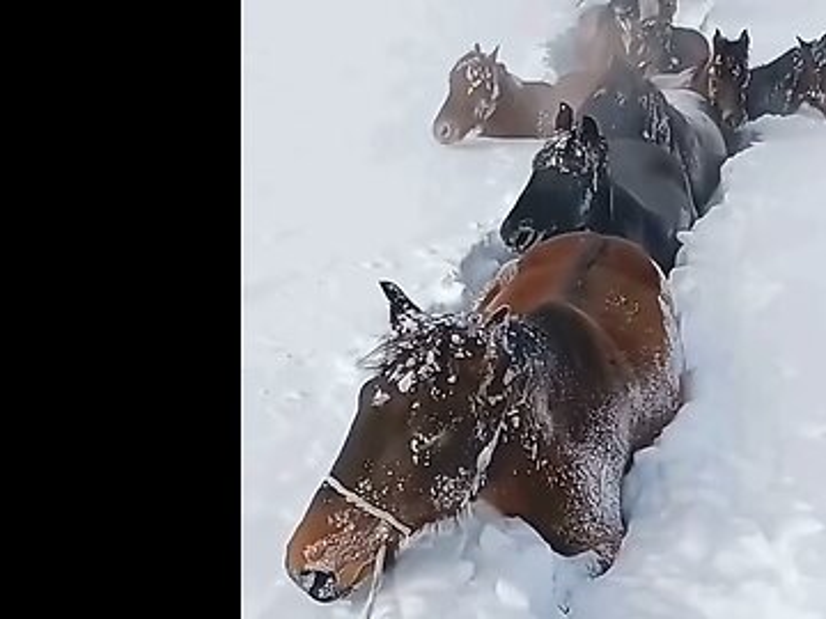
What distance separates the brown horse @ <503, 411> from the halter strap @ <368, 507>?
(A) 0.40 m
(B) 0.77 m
(A) 0.40 m

